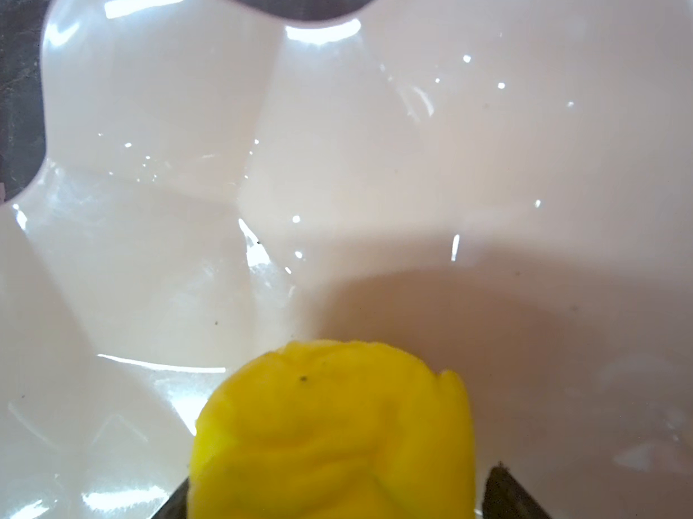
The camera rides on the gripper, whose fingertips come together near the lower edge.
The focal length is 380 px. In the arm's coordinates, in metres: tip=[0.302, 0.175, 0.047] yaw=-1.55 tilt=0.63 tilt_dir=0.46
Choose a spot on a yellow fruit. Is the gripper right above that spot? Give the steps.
Yellow fruit: pixel (323, 419)
Spot straight below the gripper: (337, 496)
Offset right in the picture ≈ 0.003 m
Offset up in the picture ≈ 0.023 m
Picture right, in the arm's axes = (cos(yaw), sin(yaw)) = (cos(-1.55), sin(-1.55)) = (0.021, -1.000)
Picture up, in the arm's axes = (-sin(yaw), cos(yaw)) = (1.000, 0.021)
Move = offset right × picture right + offset up × picture up = 0.003 × (0.021, -1.000) + 0.023 × (1.000, 0.021) = (0.023, -0.003) m
Target = tip + move = (0.302, 0.175) + (0.023, -0.003) = (0.325, 0.172) m
Distance to move = √(0.023² + (-0.003)²) = 0.023 m
Lined up (within 0.02 m)? 0.023 ≥ 0.02, so no
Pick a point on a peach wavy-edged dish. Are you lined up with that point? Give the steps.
Peach wavy-edged dish: pixel (393, 185)
Spot straight below the gripper: (337, 496)
Offset right in the picture ≈ 0.016 m
Offset up in the picture ≈ 0.073 m
Picture right, in the arm's axes = (cos(yaw), sin(yaw)) = (cos(-1.55), sin(-1.55)) = (0.021, -1.000)
Picture up, in the arm's axes = (-sin(yaw), cos(yaw)) = (1.000, 0.021)
Move = offset right × picture right + offset up × picture up = 0.016 × (0.021, -1.000) + 0.073 × (1.000, 0.021) = (0.073, -0.014) m
Target = tip + move = (0.302, 0.175) + (0.073, -0.014) = (0.375, 0.161) m
Distance to move = √(0.073² + (-0.014)²) = 0.074 m
Lined up (within 0.02 m)? 0.074 ≥ 0.02, so no
